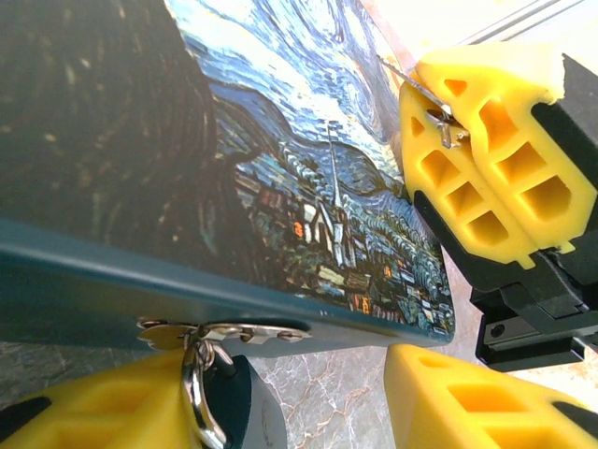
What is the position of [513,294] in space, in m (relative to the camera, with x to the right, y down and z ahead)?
(0.067, 0.021, 0.111)

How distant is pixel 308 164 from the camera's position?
76 millimetres

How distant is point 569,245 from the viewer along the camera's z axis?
0.095m

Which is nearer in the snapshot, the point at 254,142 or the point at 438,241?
the point at 254,142

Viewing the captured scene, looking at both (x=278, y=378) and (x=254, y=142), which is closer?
(x=254, y=142)

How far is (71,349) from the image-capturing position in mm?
96

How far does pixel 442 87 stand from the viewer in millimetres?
101

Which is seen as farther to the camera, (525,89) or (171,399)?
(525,89)

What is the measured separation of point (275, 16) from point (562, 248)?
93 millimetres

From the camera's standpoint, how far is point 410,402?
75mm

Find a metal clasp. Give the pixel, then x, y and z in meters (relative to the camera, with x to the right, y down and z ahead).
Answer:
(245, 332), at (-0.009, 0.019, 0.067)

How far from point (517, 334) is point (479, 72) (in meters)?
0.091

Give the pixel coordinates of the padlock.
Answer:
[238,407]

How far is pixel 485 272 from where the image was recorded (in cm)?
11.5

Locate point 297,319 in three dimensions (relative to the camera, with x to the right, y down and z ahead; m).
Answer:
(0.001, 0.016, 0.062)

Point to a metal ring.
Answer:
[194,398]

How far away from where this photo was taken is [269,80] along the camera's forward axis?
2.89 inches

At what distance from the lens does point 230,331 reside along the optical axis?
0.219ft

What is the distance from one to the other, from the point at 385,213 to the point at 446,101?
0.118ft
